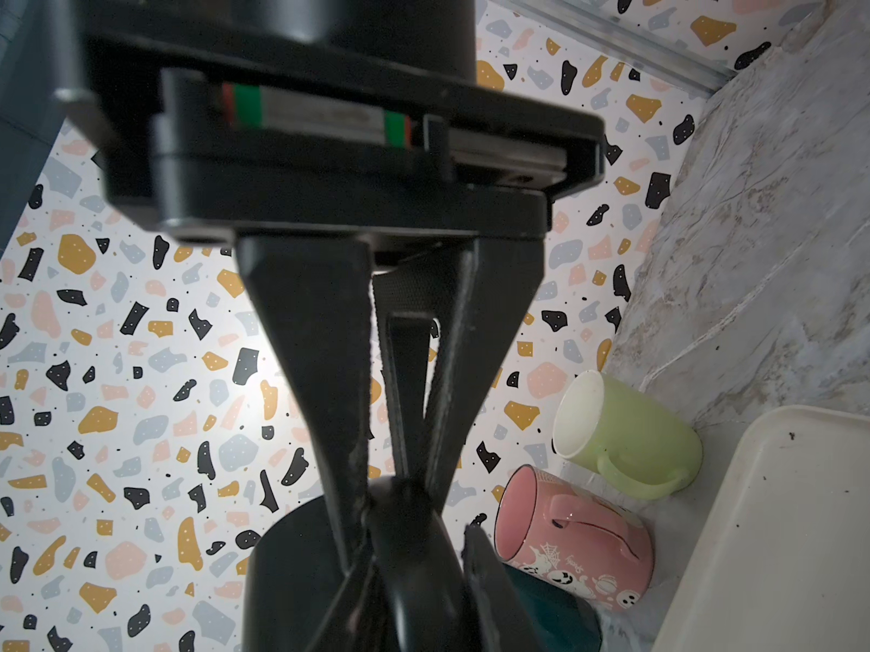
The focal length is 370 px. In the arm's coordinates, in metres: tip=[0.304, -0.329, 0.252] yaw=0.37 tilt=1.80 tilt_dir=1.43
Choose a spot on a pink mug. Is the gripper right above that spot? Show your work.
Pink mug: at (569, 537)
Spot straight below the gripper: (423, 554)
Error right in the image ≈ -0.022 m, ignoring height (the point only appears right of the landing spot because of the viewpoint)
Error up in the image ≈ 0.222 m
Image right, in the arm's axes = (cos(yaw), sin(yaw)) = (cos(0.37), sin(0.37)) = (0.932, 0.362)
Image up, in the arm's axes = (-sin(yaw), cos(yaw)) = (-0.362, 0.932)
Move = error right × image right + error up × image up = -0.022 × (0.932, 0.362) + 0.222 × (-0.362, 0.932) = (-0.101, 0.199) m
New position = tip + move = (0.304, -0.329) + (-0.101, 0.199) = (0.203, -0.130) m
Distance to move = √((-0.101)² + 0.199²) = 0.223 m
Lined up (within 0.02 m)? 0.223 ≥ 0.02, so no
